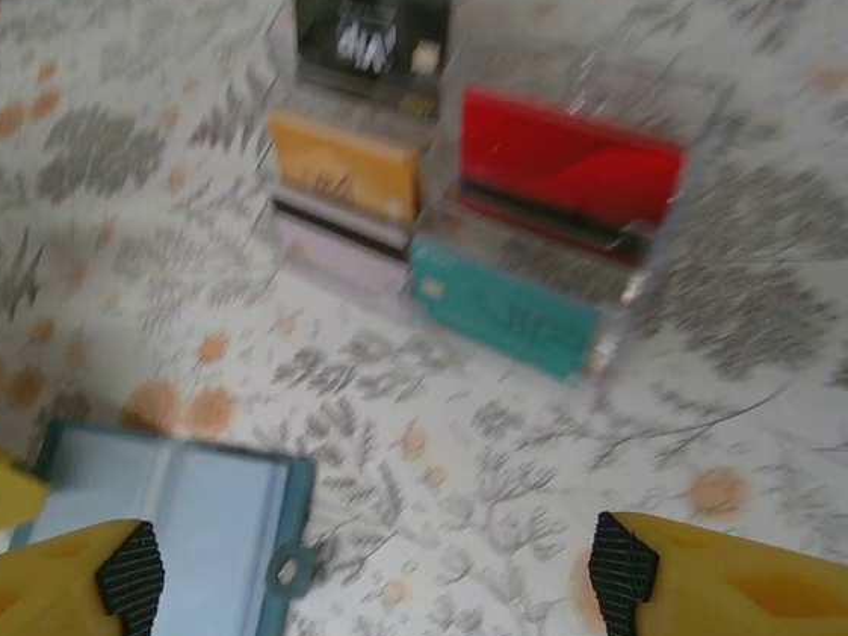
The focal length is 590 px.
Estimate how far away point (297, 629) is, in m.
0.274
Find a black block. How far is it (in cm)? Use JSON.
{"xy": [372, 32], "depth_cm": 25.8}
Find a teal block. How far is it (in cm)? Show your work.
Pixel: (501, 311)
Edges: (410, 272), (592, 348)
Size in pixels = sqrt((592 - 410)^2 + (348 - 272)^2) = 197 px
Actual size: about 8.8 cm
Distance from the camera = focal length * actual size / size in pixels = 590 * 8.8 / 197 = 26.4 cm
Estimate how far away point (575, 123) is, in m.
0.208
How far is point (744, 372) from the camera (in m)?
0.249
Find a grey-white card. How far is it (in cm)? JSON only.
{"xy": [334, 243], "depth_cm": 30.3}
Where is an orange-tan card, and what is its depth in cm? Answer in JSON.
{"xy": [342, 168], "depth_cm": 28.4}
